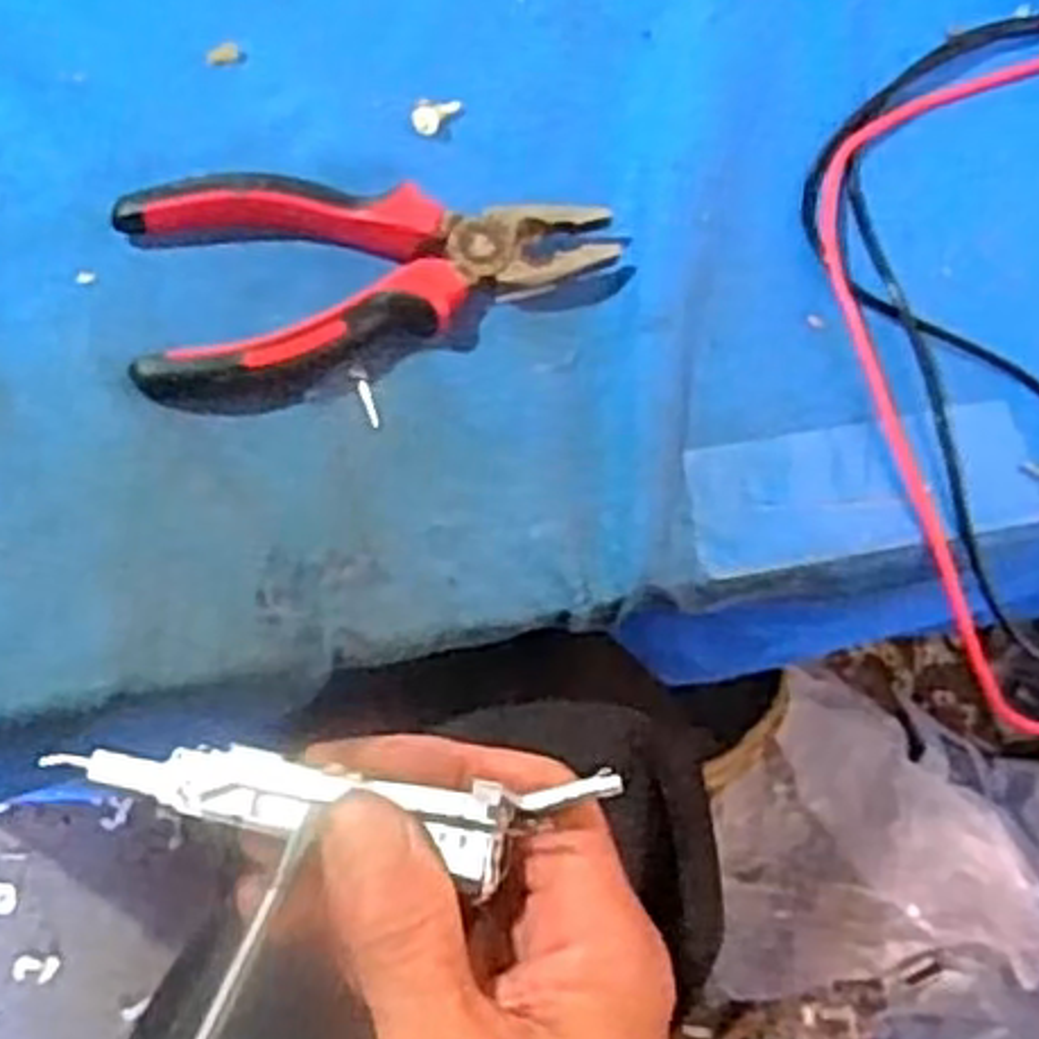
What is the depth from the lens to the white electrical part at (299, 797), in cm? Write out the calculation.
Opposite edges: (43, 757), (620, 797)
Physical size across the view ~ 13.9 cm
Apparent size = sqrt((620 - 43)**2 + (797 - 757)**2) = 578 px
Focal length ~ 1320 px
Depth = focal length * physical size / apparent size = 1320 * 13.9 / 578 = 31.7 cm
